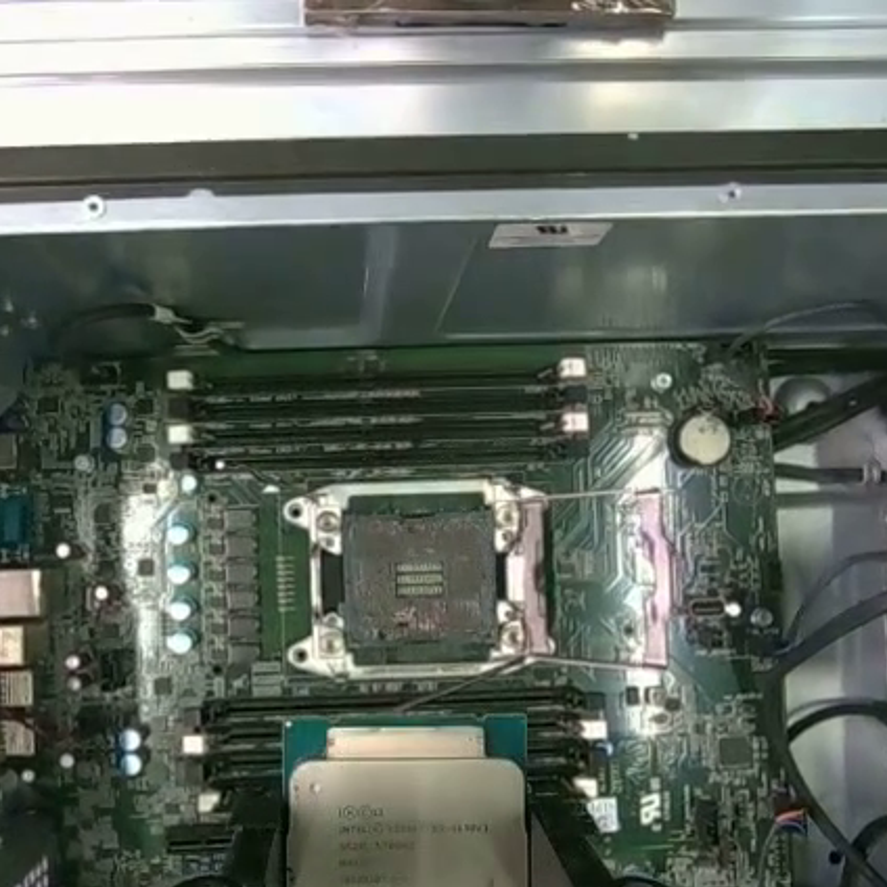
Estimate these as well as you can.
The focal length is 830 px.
**Question:** Is the width of the cpu socket above 7 cm?
**Answer:** yes

